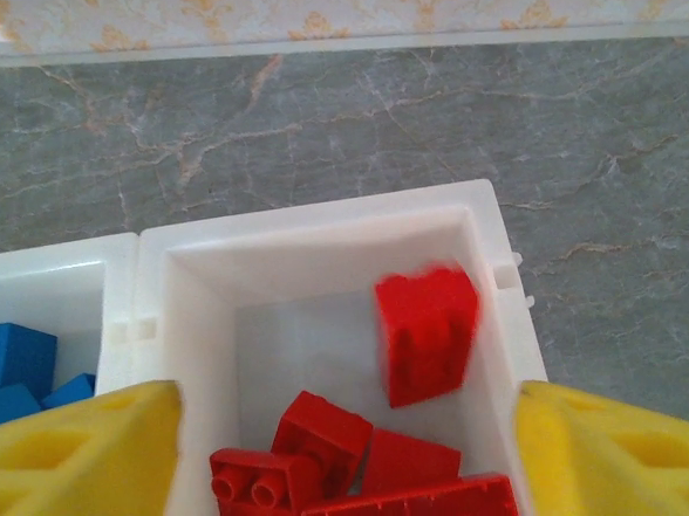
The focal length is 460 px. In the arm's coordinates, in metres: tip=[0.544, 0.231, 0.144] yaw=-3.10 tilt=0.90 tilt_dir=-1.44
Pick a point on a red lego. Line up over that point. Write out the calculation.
Red lego: pixel (428, 310)
Where the gripper would land: (373, 422)
Gap right in the image ≈ 0.020 m
Gap up in the image ≈ 0.032 m
Image right, in the arm's axes = (cos(yaw), sin(yaw)) = (cos(-3.10), sin(-3.10)) = (-0.999, -0.042)
Image up, in the arm's axes = (-sin(yaw), cos(yaw)) = (0.042, -0.999)
Move = gap right * image right + gap up * image up = 0.020 * (-0.999, -0.042) + 0.032 * (0.042, -0.999) = (-0.019, -0.033) m
New position = tip + move = (0.544, 0.231) + (-0.019, -0.033) = (0.525, 0.198) m
Length of the move = sqrt((-0.019)^2 + (-0.033)^2) = 0.038 m
Lined up before the move (within 0.02 m)? 0.038 >= 0.02, so no
